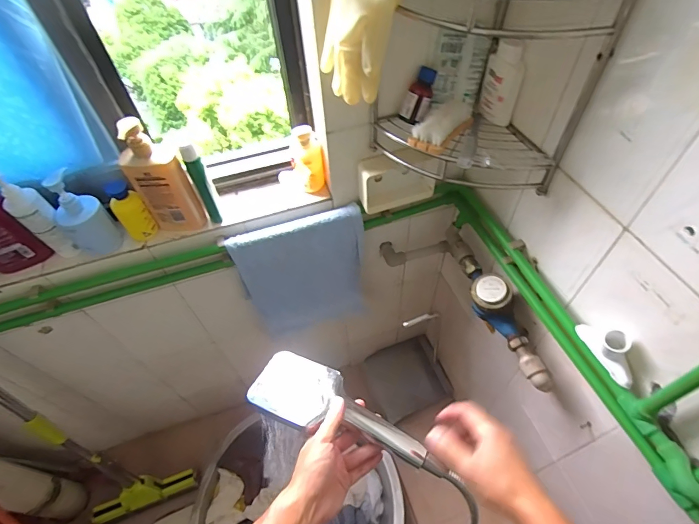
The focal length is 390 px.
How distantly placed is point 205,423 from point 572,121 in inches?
57.71

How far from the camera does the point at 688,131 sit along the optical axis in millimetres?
440

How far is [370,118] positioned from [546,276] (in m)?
0.456

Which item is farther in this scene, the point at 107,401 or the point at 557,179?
the point at 107,401

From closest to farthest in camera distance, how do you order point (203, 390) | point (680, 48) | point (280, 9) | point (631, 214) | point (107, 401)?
point (680, 48) < point (631, 214) < point (280, 9) < point (107, 401) < point (203, 390)

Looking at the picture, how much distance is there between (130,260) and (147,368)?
1.744 ft

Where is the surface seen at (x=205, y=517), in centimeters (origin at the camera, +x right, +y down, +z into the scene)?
(-44.7, 79.6, 120.5)

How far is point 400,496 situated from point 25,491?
1087 millimetres

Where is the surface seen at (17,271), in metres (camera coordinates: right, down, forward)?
(-0.650, 0.018, 0.759)

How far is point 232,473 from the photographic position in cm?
125.7

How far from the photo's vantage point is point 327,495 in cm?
45.4

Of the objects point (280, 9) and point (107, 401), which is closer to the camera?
point (280, 9)

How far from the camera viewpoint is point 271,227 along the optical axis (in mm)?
859

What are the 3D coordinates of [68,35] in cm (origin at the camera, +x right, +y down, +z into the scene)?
(-42.3, -34.1, 58.4)

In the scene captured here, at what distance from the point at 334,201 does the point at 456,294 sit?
0.602 meters

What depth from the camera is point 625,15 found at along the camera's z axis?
461 mm

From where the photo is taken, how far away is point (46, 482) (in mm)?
1157

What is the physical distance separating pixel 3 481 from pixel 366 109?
1.365 meters

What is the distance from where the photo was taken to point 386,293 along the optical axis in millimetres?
1239

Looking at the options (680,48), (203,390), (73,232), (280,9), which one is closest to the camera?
(680,48)

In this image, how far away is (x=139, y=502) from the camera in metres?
1.291

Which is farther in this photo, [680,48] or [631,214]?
[631,214]

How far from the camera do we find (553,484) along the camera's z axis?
92.0 cm
